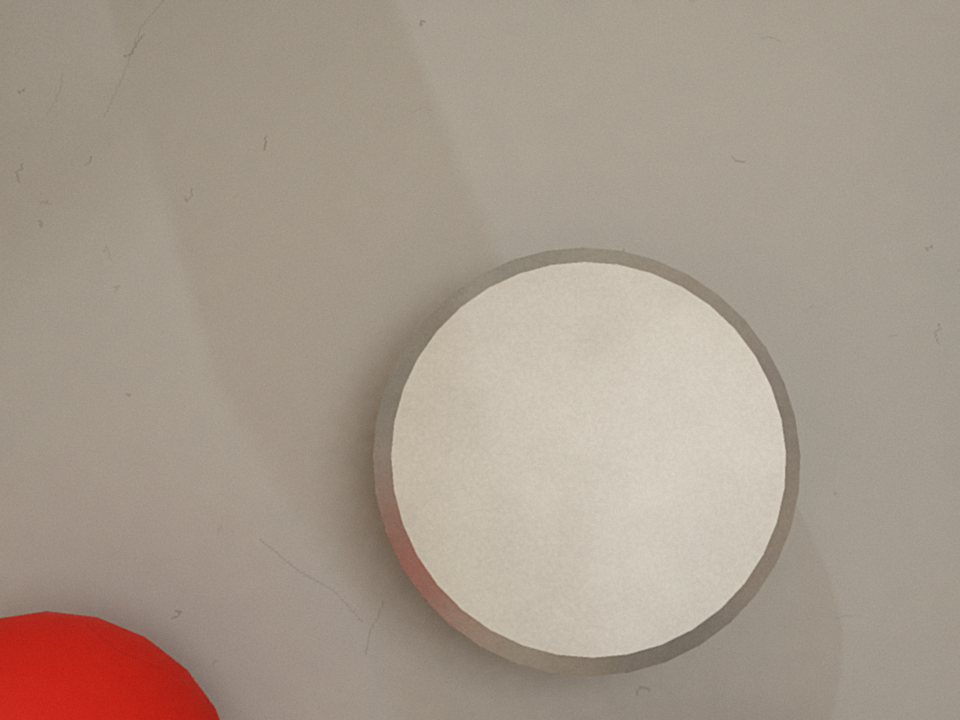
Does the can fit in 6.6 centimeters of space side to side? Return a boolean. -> False
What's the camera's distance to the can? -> 21.1 centimeters
